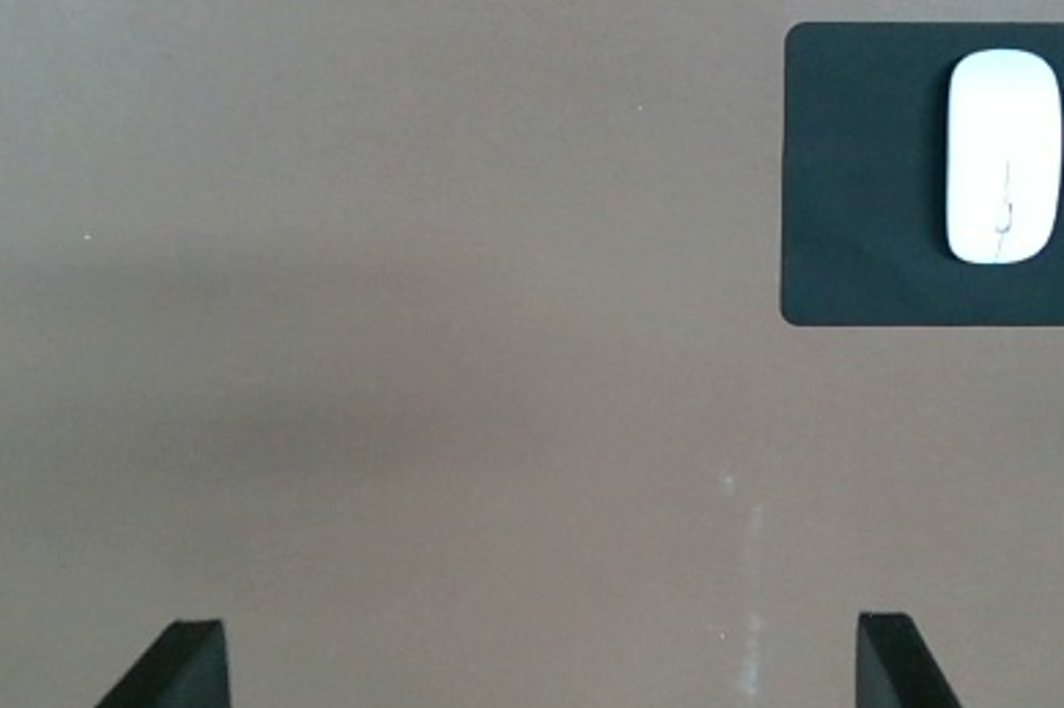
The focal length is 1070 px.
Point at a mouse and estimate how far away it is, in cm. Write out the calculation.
Location: (1005, 100)
Edge pixels: (1003, 50), (1003, 262)
Size in pixels = 262 - 50 = 212 px
Physical size: about 11.1 cm
Depth = focal length * physical size / size in pixels = 1070 * 11.1 / 212 = 56.0 cm
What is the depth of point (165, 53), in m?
0.56
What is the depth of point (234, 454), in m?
0.59
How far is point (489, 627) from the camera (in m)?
0.61
